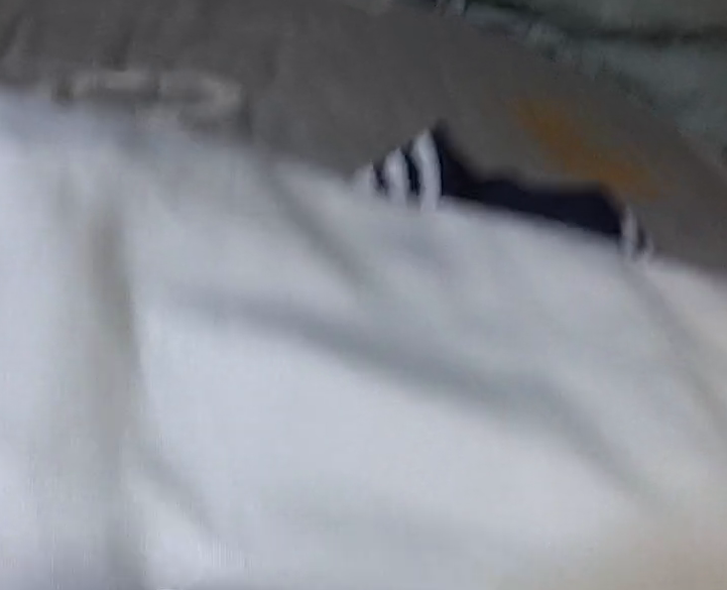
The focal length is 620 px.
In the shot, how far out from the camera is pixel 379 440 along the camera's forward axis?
0.478 ft

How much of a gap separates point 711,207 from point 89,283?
53.5 centimetres

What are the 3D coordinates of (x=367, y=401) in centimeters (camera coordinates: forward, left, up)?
(15.1, -0.1, -2.6)

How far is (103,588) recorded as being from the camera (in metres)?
0.105

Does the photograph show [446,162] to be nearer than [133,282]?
No

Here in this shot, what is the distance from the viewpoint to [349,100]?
1.265ft

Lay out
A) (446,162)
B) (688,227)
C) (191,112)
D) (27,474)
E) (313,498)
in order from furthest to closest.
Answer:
1. (688,227)
2. (191,112)
3. (446,162)
4. (313,498)
5. (27,474)

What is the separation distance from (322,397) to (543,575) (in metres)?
0.071

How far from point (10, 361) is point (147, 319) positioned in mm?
36

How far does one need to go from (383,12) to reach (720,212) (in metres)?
0.353

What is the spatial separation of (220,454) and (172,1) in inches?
16.92

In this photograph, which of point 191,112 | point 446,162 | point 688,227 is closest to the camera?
point 446,162

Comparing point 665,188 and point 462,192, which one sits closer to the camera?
point 462,192

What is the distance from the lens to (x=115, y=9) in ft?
1.325

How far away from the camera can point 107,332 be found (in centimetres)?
13.8

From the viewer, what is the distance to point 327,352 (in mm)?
156

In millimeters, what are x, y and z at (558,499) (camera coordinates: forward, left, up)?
(150, -52, -51)

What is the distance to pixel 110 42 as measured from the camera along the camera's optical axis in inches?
14.32

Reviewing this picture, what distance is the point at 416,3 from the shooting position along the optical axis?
597 mm

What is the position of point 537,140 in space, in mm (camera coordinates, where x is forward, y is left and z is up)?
(441, -128, 119)

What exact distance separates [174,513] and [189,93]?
0.911ft

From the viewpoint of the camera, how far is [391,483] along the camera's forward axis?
14.0 cm

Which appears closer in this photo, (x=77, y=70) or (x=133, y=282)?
(x=133, y=282)
